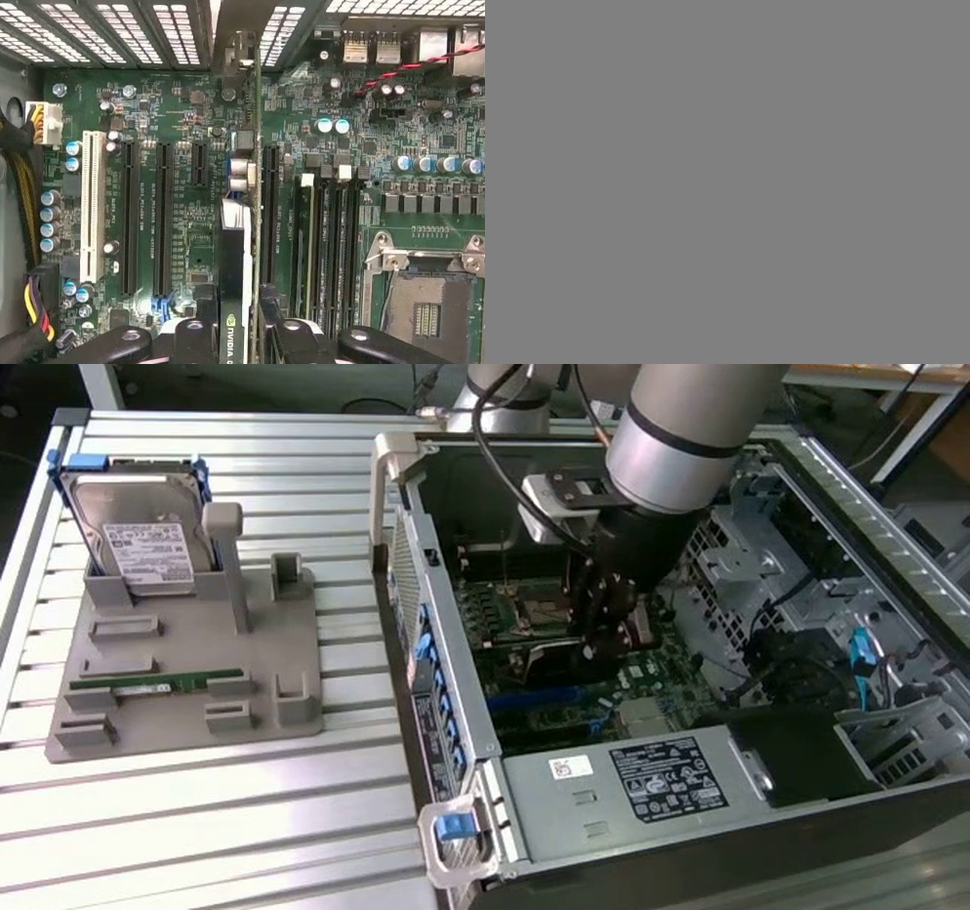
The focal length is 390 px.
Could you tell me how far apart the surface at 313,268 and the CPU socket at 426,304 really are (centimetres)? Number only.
7.1
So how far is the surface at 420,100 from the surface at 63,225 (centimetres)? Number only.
22.2
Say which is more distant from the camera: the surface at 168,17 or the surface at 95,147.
surface at 95,147
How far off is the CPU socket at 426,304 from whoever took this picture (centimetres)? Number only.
23.4
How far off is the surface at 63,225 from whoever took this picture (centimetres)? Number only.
22.1
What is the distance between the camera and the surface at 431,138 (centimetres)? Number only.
23.0
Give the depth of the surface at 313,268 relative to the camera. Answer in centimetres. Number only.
22.8
